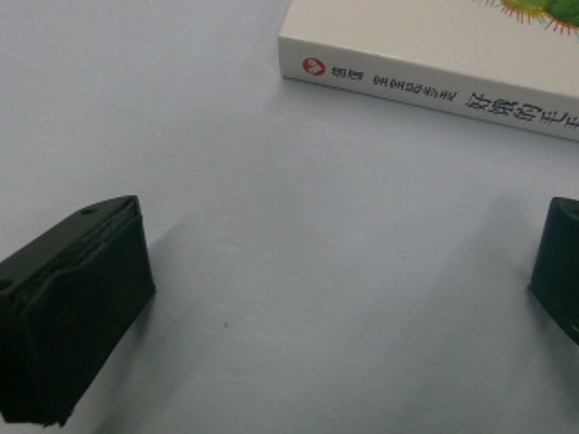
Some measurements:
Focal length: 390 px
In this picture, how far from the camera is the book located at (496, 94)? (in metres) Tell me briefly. Seen from the camera, the book located at (496, 94) lies at a depth of 0.100 m.
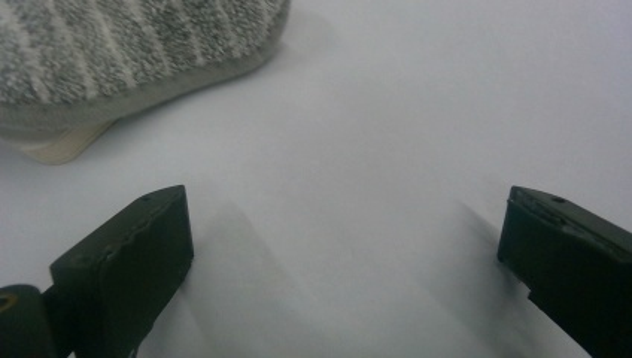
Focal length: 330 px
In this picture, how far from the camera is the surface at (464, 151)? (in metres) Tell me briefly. Seen from the camera, the surface at (464, 151) lies at a depth of 0.115 m.
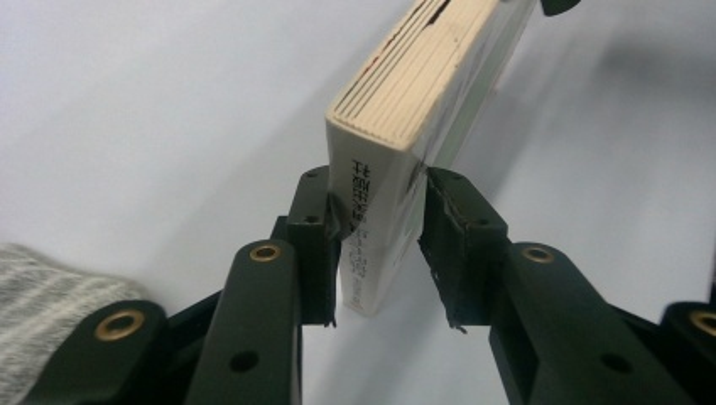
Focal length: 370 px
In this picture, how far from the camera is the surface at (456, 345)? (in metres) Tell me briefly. Seen from the camera, the surface at (456, 345) lies at a depth of 0.169 m.
